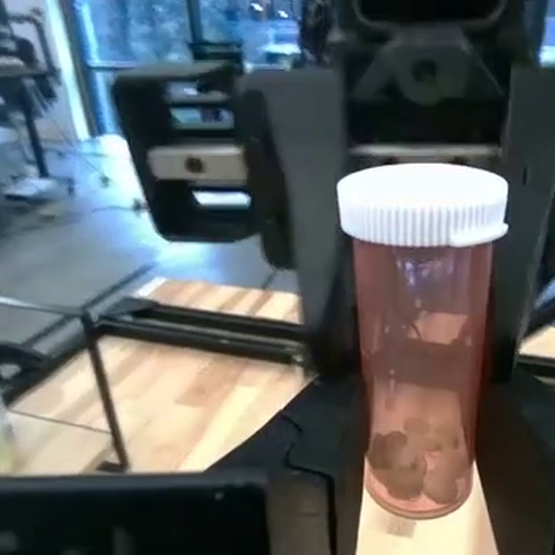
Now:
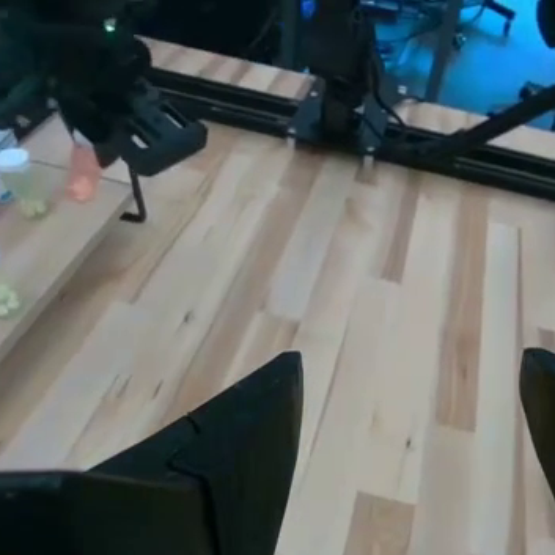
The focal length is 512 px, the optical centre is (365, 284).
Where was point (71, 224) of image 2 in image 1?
hidden
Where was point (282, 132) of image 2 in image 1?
[287, 360]
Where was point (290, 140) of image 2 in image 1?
[298, 368]
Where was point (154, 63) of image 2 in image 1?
[179, 302]
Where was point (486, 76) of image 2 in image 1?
hidden
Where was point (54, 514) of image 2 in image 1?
on the gripper
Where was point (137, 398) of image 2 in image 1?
out of view
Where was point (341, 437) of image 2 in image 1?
out of view
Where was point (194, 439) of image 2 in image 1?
on the gripper
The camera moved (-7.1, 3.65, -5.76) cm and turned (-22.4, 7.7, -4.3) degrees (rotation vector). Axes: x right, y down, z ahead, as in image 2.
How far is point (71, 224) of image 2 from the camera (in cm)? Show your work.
Same point in image 1: hidden, so can't triangulate
Depth by eye ~ 47.5 cm
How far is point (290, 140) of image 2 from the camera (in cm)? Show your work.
Same point in image 1: (298, 368)
Lens distortion: small
Without the rotation = (298, 368) rotated by (22.4, -7.7, 4.3) degrees = (225, 156)
Parallax in x = 225 - 290 = -65 px
Pixels from centre = 225 - 365 = -140 px
Depth = (focal length * move right - pixels from centre * move ahead) / parallax = (512 * (-7.1) - (-140) * (-5.76)) / (-65) = (-3635.2 - 806.4) / (-65) = -4441.6 / (-65) = 68.3 cm
